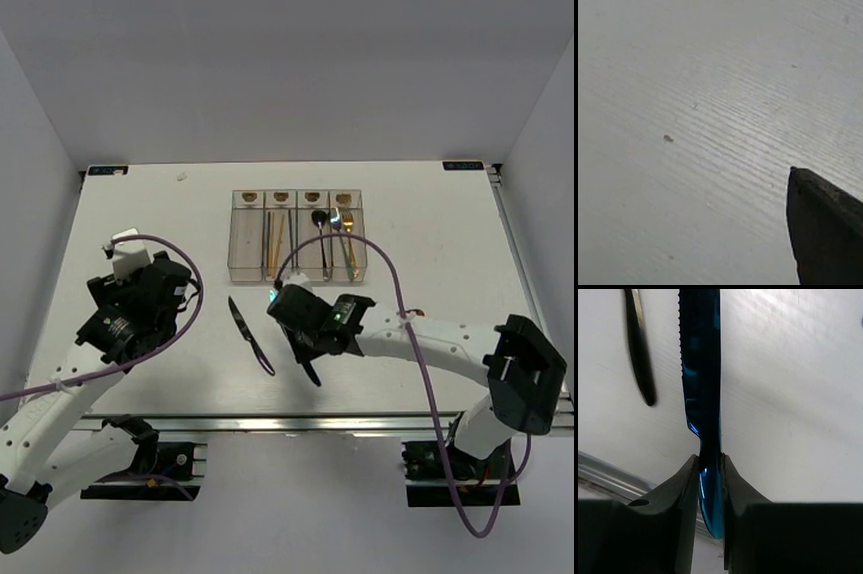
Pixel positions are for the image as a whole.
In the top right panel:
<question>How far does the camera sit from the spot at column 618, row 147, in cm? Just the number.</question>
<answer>35.8</answer>
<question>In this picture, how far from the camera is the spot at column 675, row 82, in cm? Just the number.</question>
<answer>36.8</answer>
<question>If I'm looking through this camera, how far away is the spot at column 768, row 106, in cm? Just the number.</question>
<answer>36.7</answer>
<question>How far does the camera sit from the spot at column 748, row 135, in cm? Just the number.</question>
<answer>36.3</answer>
